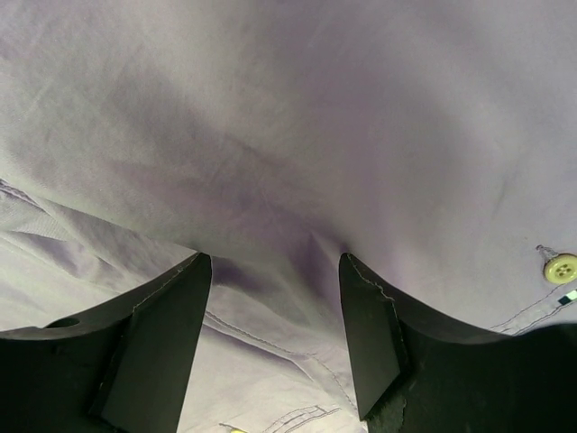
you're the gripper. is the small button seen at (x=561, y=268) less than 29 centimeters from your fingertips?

yes

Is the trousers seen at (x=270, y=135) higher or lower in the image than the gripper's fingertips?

higher

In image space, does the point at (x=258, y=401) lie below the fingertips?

yes

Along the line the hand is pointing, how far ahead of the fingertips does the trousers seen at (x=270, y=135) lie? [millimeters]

27 millimeters

